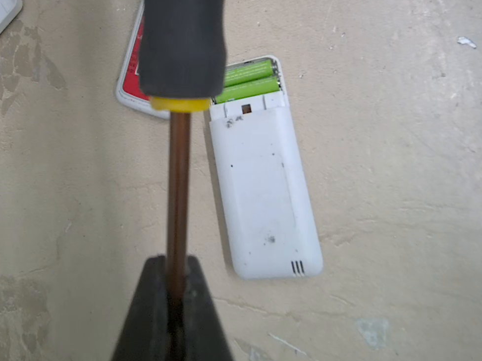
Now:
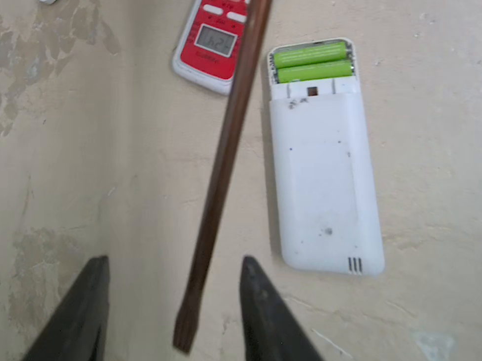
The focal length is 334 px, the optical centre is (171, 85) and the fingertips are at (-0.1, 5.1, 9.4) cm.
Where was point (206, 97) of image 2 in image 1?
[152, 123]
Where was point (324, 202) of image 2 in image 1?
[266, 212]
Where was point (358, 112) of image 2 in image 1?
[287, 124]
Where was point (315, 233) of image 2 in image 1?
[260, 243]
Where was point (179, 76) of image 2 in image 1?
[124, 105]
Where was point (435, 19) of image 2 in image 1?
[345, 31]
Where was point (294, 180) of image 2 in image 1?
[237, 195]
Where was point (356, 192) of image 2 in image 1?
[292, 199]
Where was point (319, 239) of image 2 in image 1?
[264, 248]
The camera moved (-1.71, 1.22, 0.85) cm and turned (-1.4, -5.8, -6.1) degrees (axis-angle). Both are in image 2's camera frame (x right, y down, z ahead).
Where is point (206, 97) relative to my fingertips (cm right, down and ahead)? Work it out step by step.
In image 1: (152, 123)
Lens distortion: small
Corrected for the turn = (152, 123) rotated by (1.4, 5.8, 6.1) degrees = (182, 114)
Shift in x = 182 − 206 = -24 px
Pixels from centre = 182 − 171 = 11 px
Depth = (focal length × move right − pixels from centre × move ahead) / shift = (334 × (-1.71) − 11 × 0.85) / (-24) = (-571.14 − 9.35) / (-24) = -580.49 / (-24) = 24.2 cm
Right of the camera = (x − centre x) × depth / focal length = (206 − 171) × 24.2 / 334 = 2.5 cm
Down from the camera = (y − centre y) × depth / focal length = (97 − 85) × 24.2 / 334 = 0.9 cm
From the fingertips = (right, down, depth) − fingertips = (2.5, 0.9, 24.2) − (-0.1, 5.1, 9.4) = (2.6, -4.2, 14.8) cm
Between the fingers? no
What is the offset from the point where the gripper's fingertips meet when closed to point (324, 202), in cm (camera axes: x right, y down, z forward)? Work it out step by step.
In image 1: (266, 212)
Lens distortion: small
Corrected for the turn = (266, 212) rotated by (1.4, 5.8, 6.1) degrees = (288, 218)
Shift in x = 288 − 324 = -36 px
Pixels from centre = 288 − 171 = 117 px
Depth = (focal length × move right − pixels from centre × move ahead) / shift = (334 × (-1.71) − 117 × 0.85) / (-36) = (-571.14 − 99.45) / (-36) = -670.59 / (-36) = 18.6 cm
Right of the camera ≈ 8.6 cm
Down from the camera ≈ 6.1 cm
From the fingertips = (right, down, depth) − fingertips = (8.6, 6.1, 18.6) − (-0.1, 5.1, 9.4) = (8.7, 1.0, 9.2) cm
Between the fingers? no
